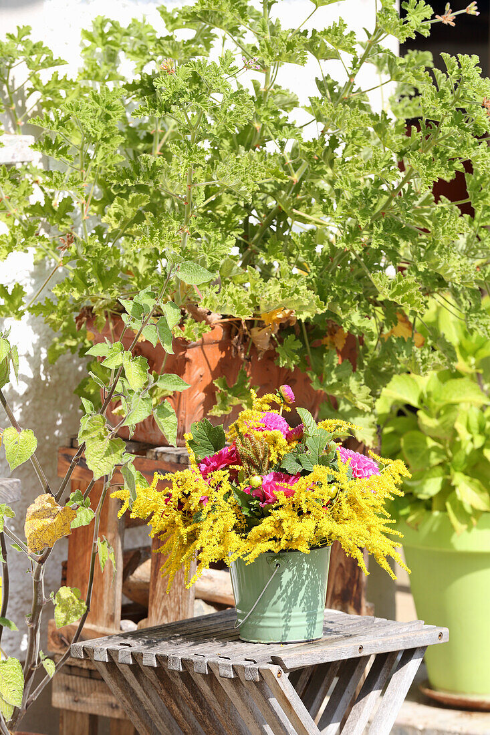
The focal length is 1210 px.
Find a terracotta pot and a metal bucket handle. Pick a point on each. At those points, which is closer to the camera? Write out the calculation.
Terracotta pot: at (204, 374), depth ≈ 185.4 cm
Metal bucket handle: at (259, 597), depth ≈ 152.5 cm
Depths: 152.5 < 185.4
Closer to the camera: metal bucket handle
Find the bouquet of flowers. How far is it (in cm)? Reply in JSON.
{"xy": [270, 491], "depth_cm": 151.8}
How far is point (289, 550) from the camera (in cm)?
152.8
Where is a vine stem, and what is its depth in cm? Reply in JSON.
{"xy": [110, 394], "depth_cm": 157.7}
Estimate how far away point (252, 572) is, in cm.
153.8
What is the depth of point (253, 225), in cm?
199.7
